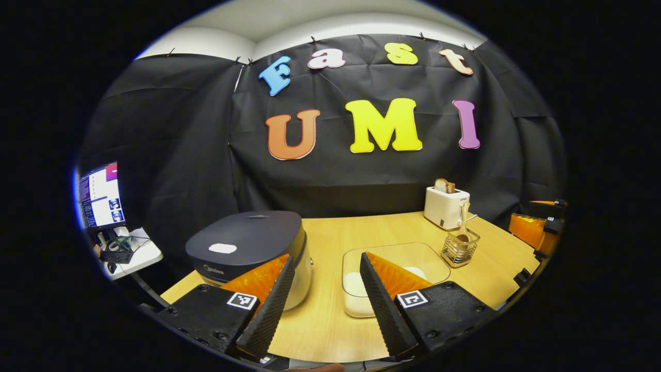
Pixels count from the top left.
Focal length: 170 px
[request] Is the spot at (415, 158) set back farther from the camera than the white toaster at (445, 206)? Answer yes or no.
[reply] yes
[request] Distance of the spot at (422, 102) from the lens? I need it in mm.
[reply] 580 mm
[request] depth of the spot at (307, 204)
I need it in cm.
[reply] 85.0 cm
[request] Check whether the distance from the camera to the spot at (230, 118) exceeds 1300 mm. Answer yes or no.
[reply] no
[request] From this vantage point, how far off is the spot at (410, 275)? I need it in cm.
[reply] 9.0 cm
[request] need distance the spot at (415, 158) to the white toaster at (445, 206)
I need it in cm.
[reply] 29.1 cm
